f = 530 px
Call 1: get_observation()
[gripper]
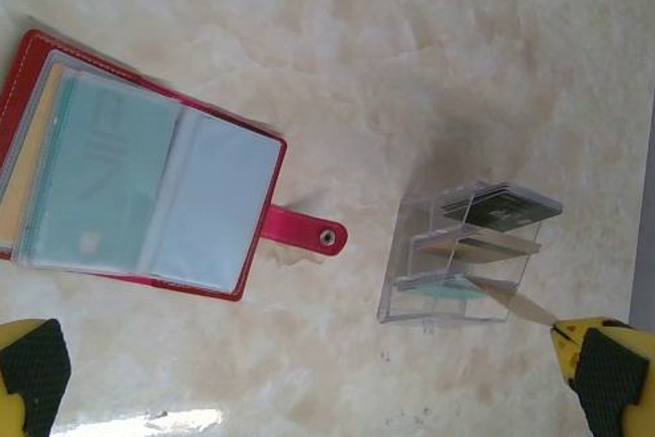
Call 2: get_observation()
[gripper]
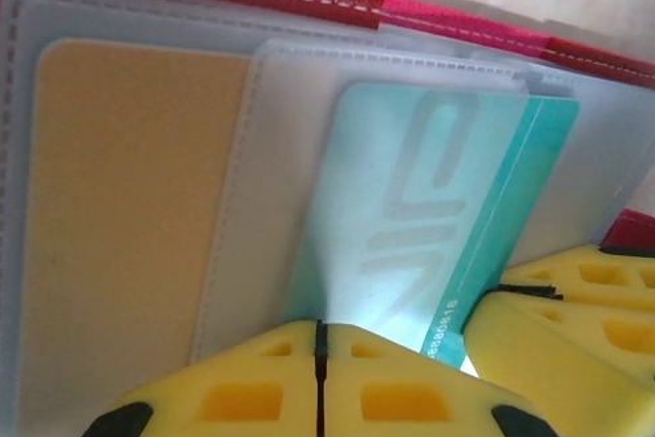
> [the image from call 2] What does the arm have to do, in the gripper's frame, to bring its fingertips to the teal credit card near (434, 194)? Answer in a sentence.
My fingers reach the teal credit card near (434, 194) once I move 0.019 metres right, 0.026 metres up and 0.010 metres forward.
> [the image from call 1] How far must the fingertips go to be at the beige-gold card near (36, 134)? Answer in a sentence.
From the end effector fingertips to the beige-gold card near (36, 134) it is 0.203 metres.
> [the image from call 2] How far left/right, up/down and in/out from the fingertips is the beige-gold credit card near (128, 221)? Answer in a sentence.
The hand-frame displacement from the fingertips to the beige-gold credit card near (128, 221) is 0.025 metres left, 0.036 metres up and 0.014 metres back.
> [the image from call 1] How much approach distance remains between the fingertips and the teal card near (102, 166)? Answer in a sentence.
The approach-axis offset between the TCP and the teal card near (102, 166) is 0.159 metres.
